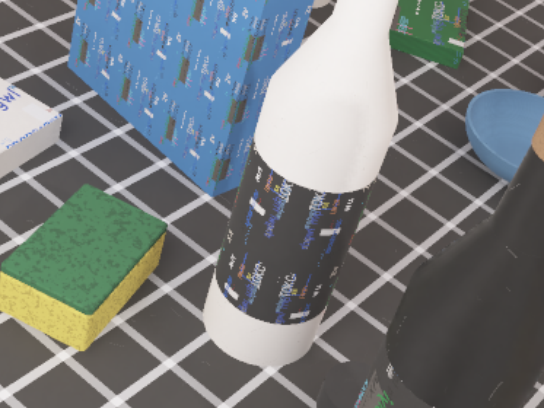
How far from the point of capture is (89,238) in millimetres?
723

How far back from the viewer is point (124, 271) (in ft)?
2.32

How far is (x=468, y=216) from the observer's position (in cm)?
89.9

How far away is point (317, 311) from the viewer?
711mm

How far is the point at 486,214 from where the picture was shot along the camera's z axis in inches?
35.65

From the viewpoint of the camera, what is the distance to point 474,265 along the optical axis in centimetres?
50.3

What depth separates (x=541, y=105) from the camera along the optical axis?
996 mm

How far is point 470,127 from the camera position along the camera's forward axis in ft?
3.05

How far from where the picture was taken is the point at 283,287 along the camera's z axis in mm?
682
